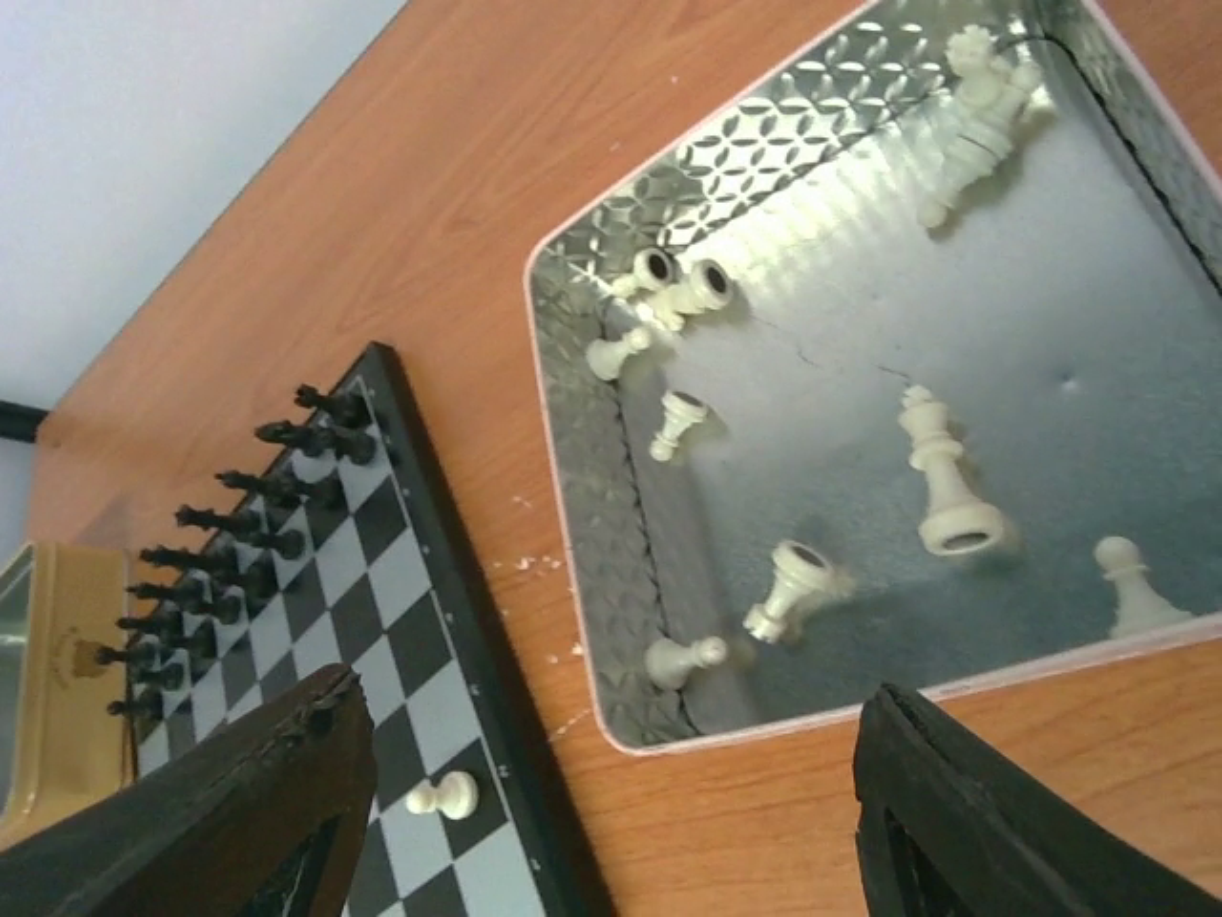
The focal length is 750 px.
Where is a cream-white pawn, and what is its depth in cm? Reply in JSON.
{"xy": [455, 793], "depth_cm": 26.0}
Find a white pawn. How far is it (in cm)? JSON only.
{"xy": [673, 660], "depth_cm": 22.7}
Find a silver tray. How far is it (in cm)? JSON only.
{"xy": [1058, 316], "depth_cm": 19.5}
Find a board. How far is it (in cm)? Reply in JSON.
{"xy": [384, 593], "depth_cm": 32.1}
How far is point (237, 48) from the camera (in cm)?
50.8
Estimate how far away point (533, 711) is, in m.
0.274
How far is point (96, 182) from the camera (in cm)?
57.4
